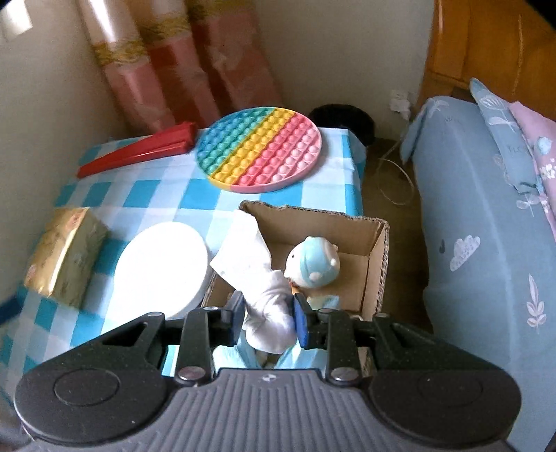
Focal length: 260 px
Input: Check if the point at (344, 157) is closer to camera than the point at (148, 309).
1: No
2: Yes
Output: 1
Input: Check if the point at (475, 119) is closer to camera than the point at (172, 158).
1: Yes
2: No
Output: 2
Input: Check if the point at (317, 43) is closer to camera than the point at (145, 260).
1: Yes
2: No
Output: 2
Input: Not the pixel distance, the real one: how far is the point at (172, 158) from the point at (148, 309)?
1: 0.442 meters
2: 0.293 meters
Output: 2
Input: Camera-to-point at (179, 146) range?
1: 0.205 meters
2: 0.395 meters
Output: 2
